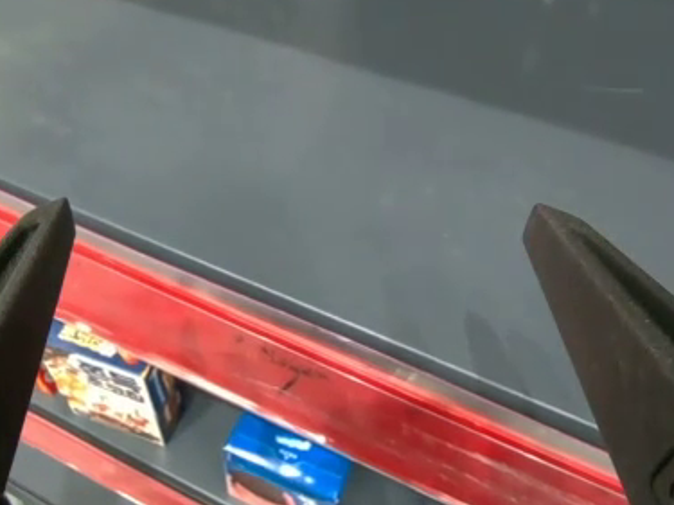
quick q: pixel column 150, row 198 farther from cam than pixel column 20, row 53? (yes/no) No
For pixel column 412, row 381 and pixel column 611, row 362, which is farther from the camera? That's pixel column 412, row 381.
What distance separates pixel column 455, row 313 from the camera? 0.203 m.
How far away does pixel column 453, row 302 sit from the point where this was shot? 0.206 m, roughly.
